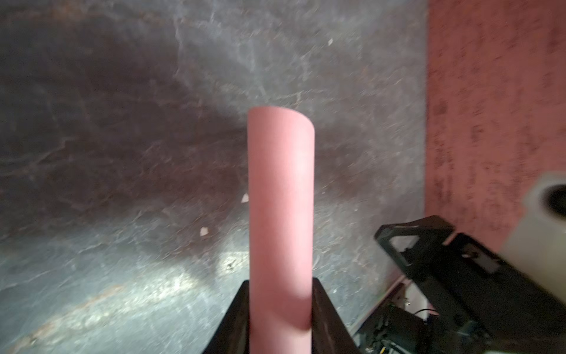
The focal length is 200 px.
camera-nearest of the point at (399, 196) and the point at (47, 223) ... The point at (47, 223)
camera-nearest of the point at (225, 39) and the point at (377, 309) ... The point at (225, 39)
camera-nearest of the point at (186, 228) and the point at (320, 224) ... The point at (186, 228)
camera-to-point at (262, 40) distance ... 8 inches
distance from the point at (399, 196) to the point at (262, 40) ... 17 inches
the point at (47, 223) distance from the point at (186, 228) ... 3 inches
